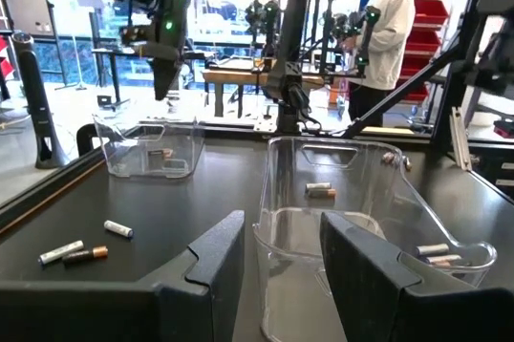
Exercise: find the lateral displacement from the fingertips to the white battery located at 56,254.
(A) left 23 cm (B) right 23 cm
A
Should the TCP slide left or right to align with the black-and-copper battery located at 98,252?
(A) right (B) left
B
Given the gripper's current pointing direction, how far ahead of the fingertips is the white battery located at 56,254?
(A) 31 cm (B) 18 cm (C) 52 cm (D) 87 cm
B
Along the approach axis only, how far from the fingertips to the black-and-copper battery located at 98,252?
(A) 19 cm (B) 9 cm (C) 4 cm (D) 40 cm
A
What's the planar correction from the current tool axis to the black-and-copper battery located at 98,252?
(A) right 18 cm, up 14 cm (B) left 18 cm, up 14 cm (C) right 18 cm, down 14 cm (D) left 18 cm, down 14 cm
D
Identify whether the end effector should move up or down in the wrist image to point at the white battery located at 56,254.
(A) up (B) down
B
